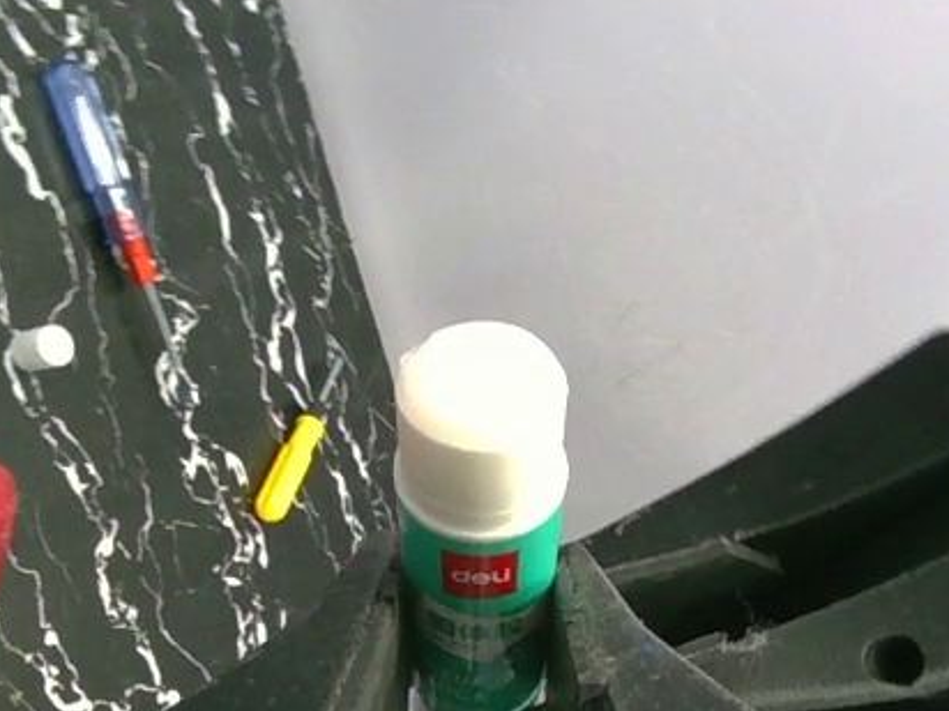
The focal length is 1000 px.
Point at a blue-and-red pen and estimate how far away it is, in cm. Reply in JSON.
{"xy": [100, 169], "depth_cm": 52.7}
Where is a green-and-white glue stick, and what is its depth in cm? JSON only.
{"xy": [477, 560], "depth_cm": 11.1}
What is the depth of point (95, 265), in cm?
53.5
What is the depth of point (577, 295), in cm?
76.9
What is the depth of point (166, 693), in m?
0.542
